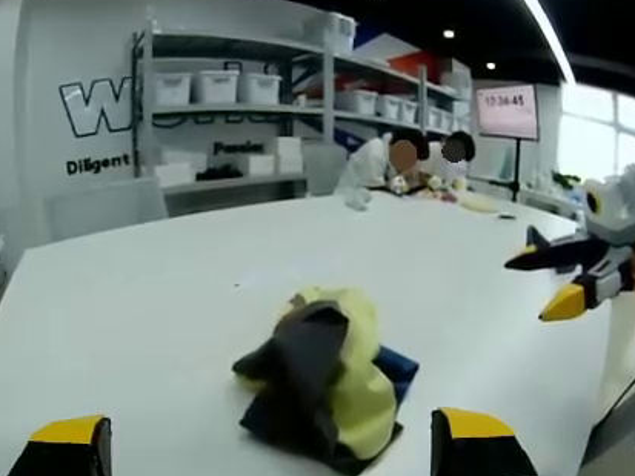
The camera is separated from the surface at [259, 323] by 0.452 m.
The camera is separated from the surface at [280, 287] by 0.565 m.
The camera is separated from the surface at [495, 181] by 1.984 m.
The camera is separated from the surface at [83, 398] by 0.263 m.
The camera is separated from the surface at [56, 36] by 1.554 m.
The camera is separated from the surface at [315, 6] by 3.044 m.
